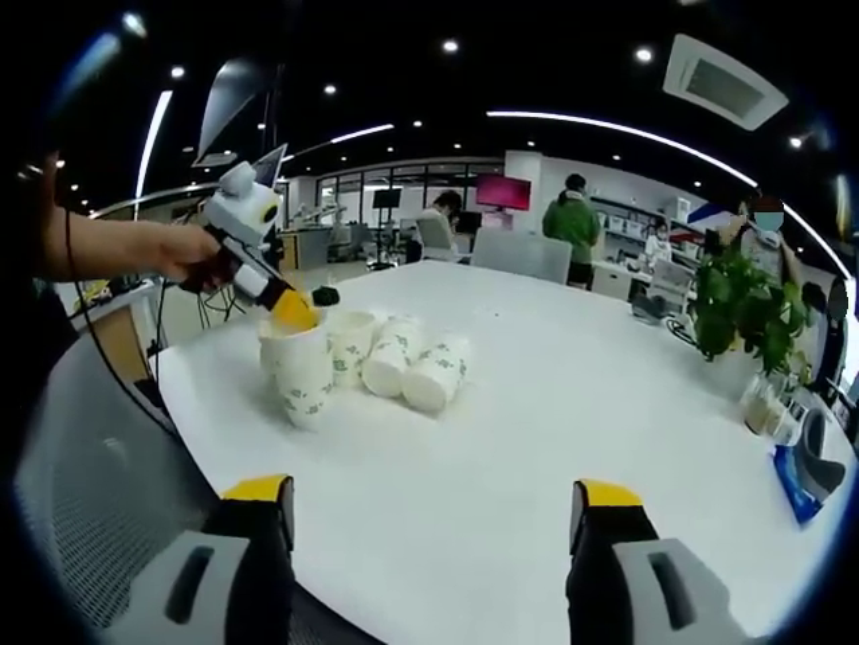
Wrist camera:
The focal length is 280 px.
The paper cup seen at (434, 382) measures 5 centimetres across.
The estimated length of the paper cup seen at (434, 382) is 10 centimetres.
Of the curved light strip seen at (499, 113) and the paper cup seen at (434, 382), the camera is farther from the curved light strip.
